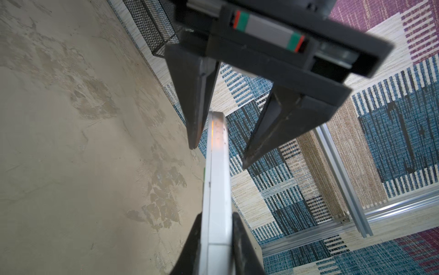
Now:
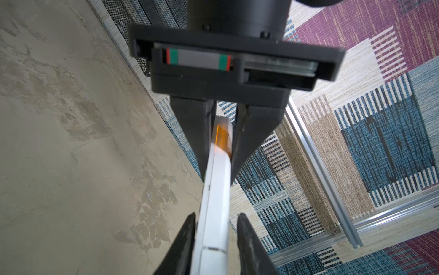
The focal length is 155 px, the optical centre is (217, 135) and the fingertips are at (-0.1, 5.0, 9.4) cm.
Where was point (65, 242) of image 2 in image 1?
[79, 217]
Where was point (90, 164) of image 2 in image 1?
[101, 143]
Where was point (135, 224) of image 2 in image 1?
[146, 204]
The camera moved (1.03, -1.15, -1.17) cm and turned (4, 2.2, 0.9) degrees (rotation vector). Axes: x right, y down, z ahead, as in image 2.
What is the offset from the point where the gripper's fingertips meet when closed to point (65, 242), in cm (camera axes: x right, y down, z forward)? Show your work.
In image 1: (79, 217)
Lens distortion: small
Without the rotation = (79, 217) rotated by (-4, -2.2, -0.9) degrees = (63, 237)
Shift in y = 237 - 242 = -5 px, too small to triangulate
Estimated depth ~ 17.8 cm
Right of the camera ~ -17.5 cm
Down from the camera ~ 11.5 cm
From the fingertips = (right, down, depth) - fingertips = (-17.5, 11.5, 17.8) - (-0.1, 5.0, 9.4) = (-17.4, 6.5, 8.4) cm
Between the fingers? no
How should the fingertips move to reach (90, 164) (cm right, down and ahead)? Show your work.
In image 1: (101, 143)
Lens distortion: small
Without the rotation = (101, 143) rotated by (-4, -2.2, -0.9) degrees = (91, 156)
Shift in y = 156 - 164 = -8 px, too small to triangulate
Estimated depth ~ 24.5 cm
Right of the camera ~ -20.1 cm
Down from the camera ~ 4.3 cm
From the fingertips = (right, down, depth) - fingertips = (-20.1, 4.3, 24.5) - (-0.1, 5.0, 9.4) = (-20.0, -0.7, 15.1) cm
Between the fingers? no
